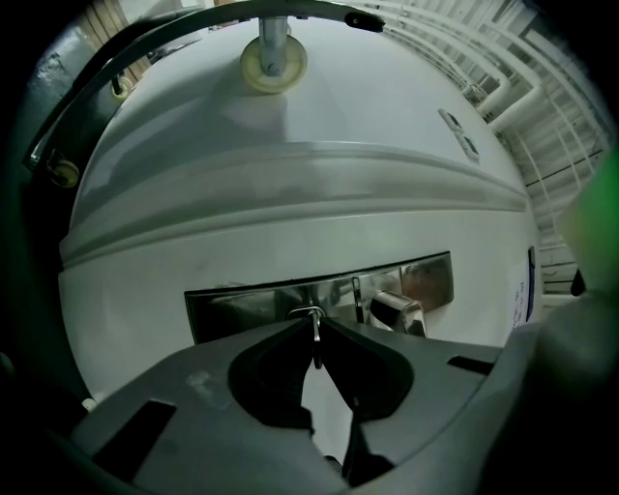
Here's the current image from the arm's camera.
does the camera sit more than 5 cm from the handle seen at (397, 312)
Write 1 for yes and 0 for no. 1
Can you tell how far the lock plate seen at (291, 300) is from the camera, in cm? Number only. 12.6
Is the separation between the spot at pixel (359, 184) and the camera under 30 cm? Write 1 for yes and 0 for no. 1
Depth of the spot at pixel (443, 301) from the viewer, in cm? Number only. 14.1
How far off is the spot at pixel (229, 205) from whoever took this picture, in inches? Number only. 5.8
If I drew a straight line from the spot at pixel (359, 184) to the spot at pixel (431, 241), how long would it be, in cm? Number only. 11.7
